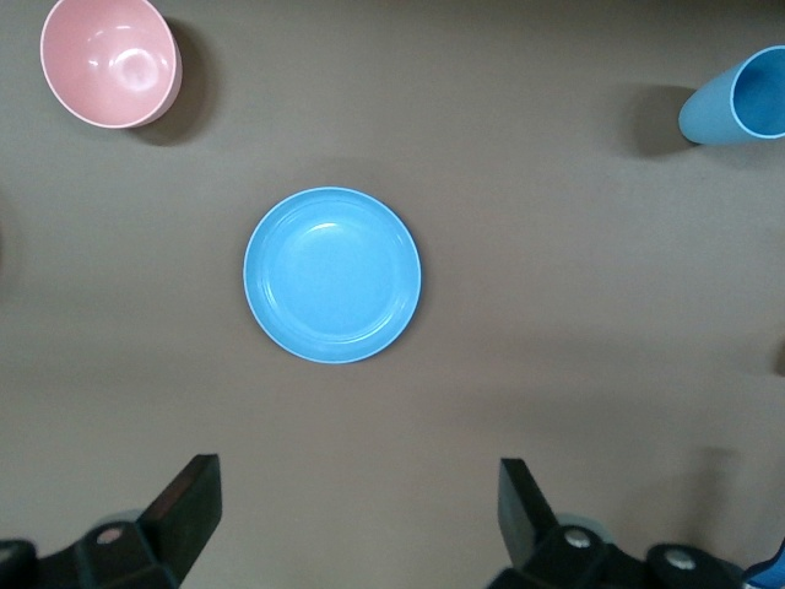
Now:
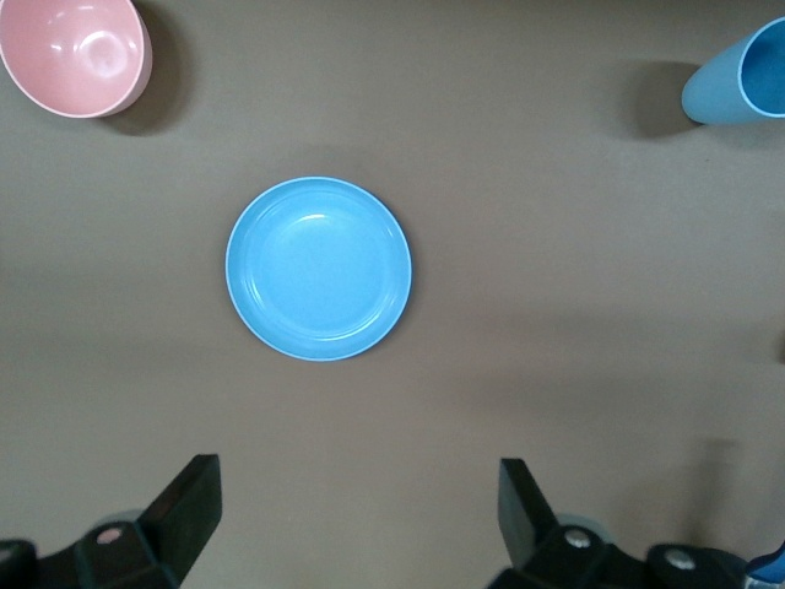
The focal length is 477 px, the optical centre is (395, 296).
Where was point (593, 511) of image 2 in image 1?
[593, 517]
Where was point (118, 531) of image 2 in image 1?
on the gripper
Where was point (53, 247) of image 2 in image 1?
[79, 249]
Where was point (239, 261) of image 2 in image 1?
[256, 266]
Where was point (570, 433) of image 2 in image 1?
[572, 439]
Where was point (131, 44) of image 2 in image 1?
[163, 61]
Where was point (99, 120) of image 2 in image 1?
[129, 131]
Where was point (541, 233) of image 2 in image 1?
[545, 245]
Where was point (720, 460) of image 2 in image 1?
[718, 469]
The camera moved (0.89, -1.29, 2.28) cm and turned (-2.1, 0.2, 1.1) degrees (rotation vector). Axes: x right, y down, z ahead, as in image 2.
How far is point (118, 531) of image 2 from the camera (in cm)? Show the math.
In image 1: it moves with the camera, so can't triangulate
Depth by eye ≈ 10.7 cm
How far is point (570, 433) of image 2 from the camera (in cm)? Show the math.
In image 1: (572, 439)
Lens distortion: small
Corrected for the turn = (572, 439) rotated by (2.1, -0.2, -1.1) degrees = (571, 417)
Parallax in y = 417 − 433 = -16 px
Pixels from centre = 417 − 296 = 121 px
Depth = (focal length × move down − pixels from centre × move ahead) / parallax = (477 × (-1.29) − 121 × 2.28) / (-16) = (-615.33 − 275.88) / (-16) = -891.21 / (-16) = 55.7 cm
